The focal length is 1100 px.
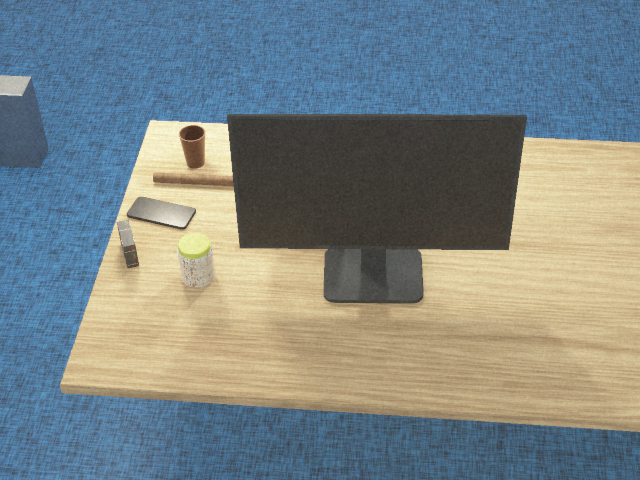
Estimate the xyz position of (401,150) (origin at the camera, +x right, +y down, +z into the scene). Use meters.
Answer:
(0.164, -0.180, 2.215)

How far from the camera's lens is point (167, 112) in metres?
4.211

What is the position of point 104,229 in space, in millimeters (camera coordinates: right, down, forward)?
(-731, -36, 3744)

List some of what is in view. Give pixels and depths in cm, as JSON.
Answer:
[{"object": "monitor", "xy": [375, 191], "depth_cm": 229.2}, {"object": "jar", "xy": [196, 260], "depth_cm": 239.6}]

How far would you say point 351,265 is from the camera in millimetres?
2483

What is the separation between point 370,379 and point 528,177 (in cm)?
74.8

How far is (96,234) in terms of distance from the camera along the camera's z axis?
3.727 metres

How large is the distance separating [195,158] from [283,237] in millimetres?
452

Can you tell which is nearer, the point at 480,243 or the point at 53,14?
the point at 480,243

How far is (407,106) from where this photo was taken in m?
4.208

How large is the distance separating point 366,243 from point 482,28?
243.0 centimetres

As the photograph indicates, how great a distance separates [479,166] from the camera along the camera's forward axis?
2.237 m

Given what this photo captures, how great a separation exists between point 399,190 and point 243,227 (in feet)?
1.145

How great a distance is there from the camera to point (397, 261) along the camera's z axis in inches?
98.02

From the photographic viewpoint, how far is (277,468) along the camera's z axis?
9.946 feet

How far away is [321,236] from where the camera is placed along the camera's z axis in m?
2.386

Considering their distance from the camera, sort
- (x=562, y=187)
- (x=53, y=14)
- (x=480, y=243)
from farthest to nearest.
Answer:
(x=53, y=14) > (x=562, y=187) > (x=480, y=243)

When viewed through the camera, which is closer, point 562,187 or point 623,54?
point 562,187
